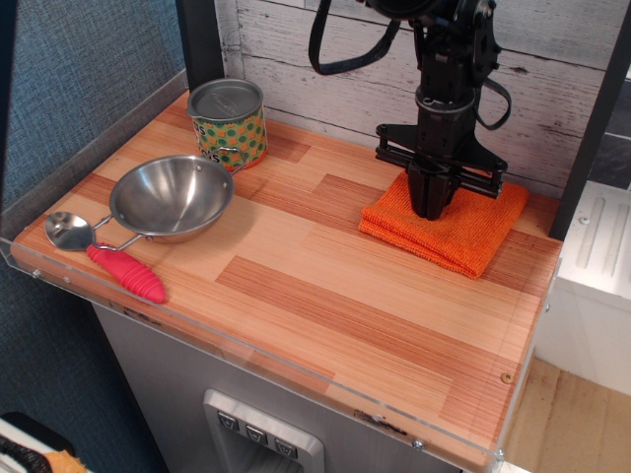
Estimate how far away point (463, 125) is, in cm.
43.1
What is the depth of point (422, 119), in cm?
42.6
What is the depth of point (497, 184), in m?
0.441
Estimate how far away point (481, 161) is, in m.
0.433
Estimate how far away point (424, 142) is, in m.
0.439
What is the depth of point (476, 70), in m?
0.381
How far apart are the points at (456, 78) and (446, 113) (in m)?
0.025
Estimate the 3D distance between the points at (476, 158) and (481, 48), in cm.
8.8
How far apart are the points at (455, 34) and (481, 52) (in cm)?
3.5
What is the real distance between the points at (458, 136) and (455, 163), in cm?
2.0
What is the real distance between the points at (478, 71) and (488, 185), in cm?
9.1
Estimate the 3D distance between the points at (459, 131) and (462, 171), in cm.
3.7
